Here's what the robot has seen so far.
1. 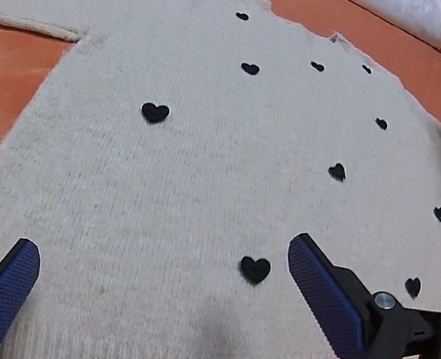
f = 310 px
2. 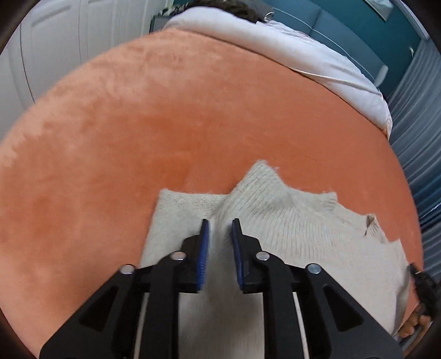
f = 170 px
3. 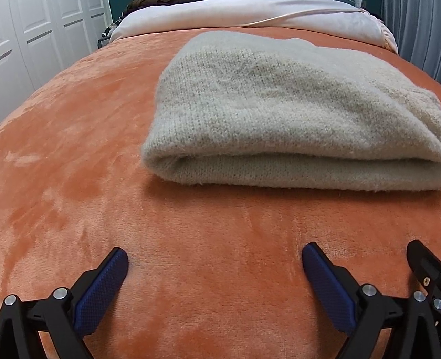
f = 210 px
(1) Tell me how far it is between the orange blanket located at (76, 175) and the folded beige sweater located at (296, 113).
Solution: 6.6 inches.
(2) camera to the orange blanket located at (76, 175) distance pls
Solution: 5.7 inches.
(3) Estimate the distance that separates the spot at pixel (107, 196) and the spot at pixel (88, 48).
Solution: 73.4 inches.
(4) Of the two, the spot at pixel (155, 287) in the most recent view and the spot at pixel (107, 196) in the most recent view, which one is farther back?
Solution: The spot at pixel (107, 196) in the most recent view.
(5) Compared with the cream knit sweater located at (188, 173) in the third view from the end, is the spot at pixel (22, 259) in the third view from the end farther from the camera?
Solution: No.
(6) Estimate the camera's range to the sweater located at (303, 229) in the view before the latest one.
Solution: 6.5 inches.
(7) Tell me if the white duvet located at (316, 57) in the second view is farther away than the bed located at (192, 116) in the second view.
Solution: Yes.
